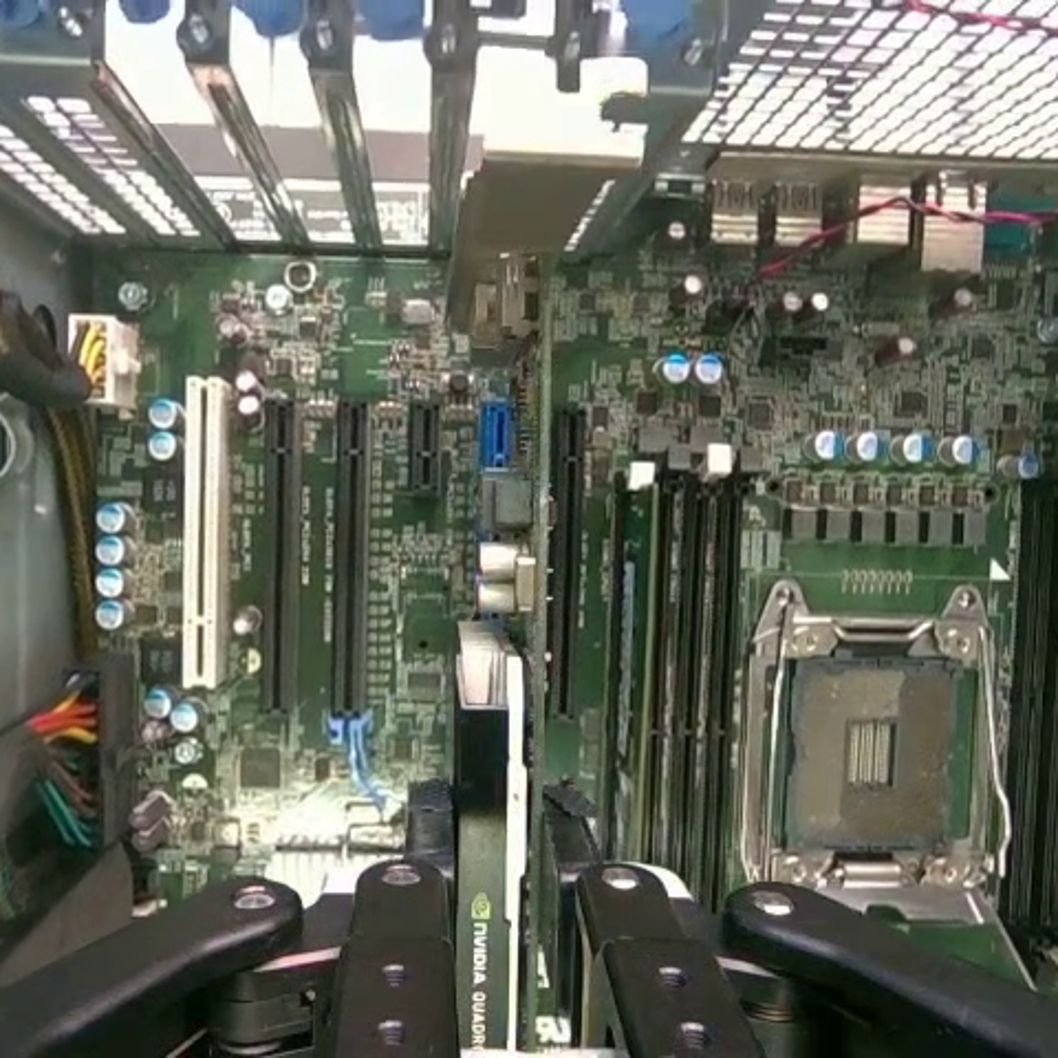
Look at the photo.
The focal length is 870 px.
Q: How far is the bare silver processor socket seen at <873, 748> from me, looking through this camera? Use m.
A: About 0.260 m.
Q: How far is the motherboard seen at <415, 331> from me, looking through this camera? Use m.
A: About 0.252 m.
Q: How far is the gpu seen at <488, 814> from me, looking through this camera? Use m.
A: About 0.132 m.
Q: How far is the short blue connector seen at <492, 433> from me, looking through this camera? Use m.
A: About 0.249 m.
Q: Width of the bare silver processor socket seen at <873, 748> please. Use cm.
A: I'd say 7.7 cm.
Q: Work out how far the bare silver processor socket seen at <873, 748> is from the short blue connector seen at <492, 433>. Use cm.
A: It comes to 14.9 cm.
